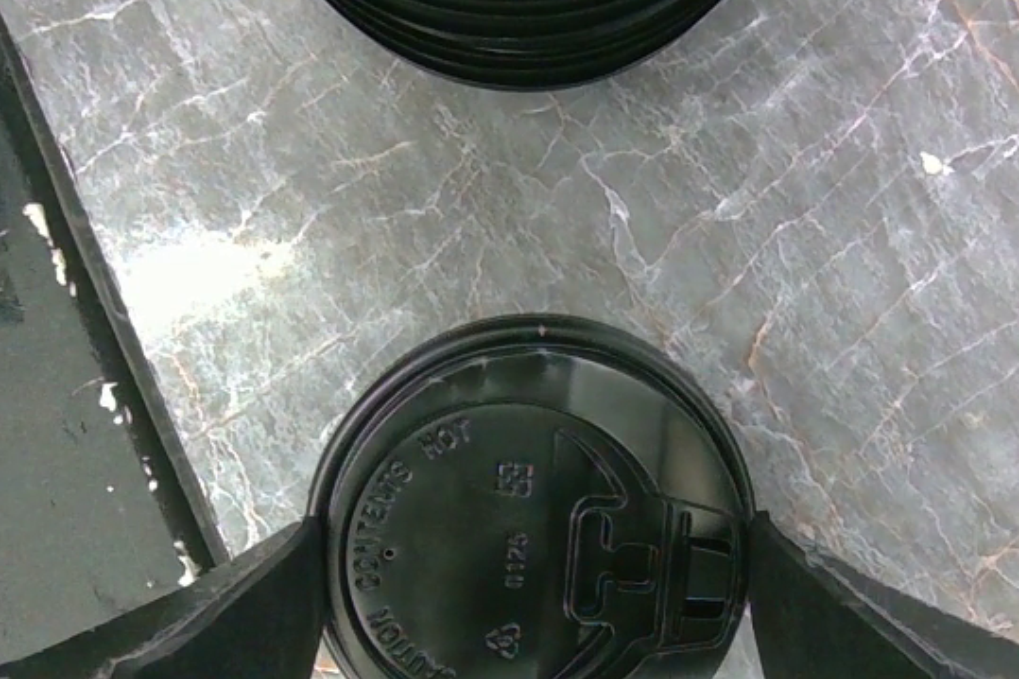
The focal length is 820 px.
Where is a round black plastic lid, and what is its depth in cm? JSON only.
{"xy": [534, 500], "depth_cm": 14.3}
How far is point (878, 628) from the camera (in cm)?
9.2
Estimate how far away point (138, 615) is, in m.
0.099
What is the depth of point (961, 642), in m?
0.090
